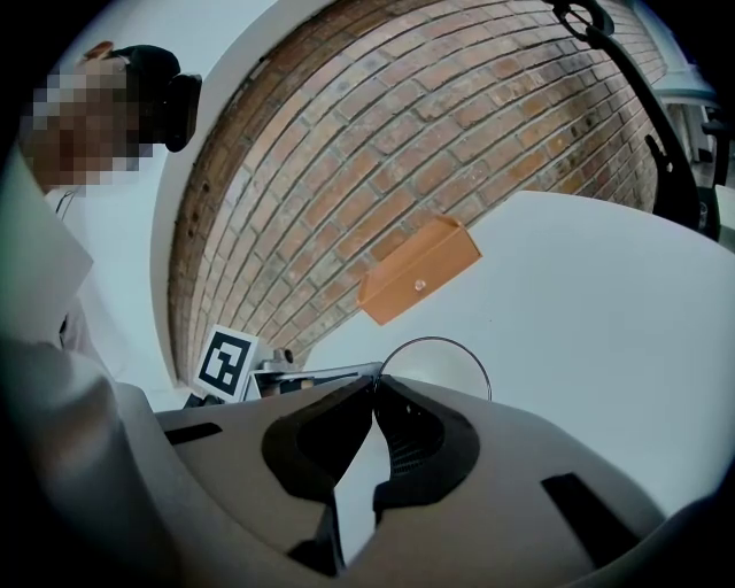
point (386,299) distance from lens (centimetres) ... 32.9
the orange box at (419,270) vs point (308,227) farther ... point (308,227)
farther of point (273,271) and point (400,299) ... point (273,271)
point (462,193) observed depth (centimetres) ... 34.2
point (318,219) z-depth (centimetres) ... 39.9
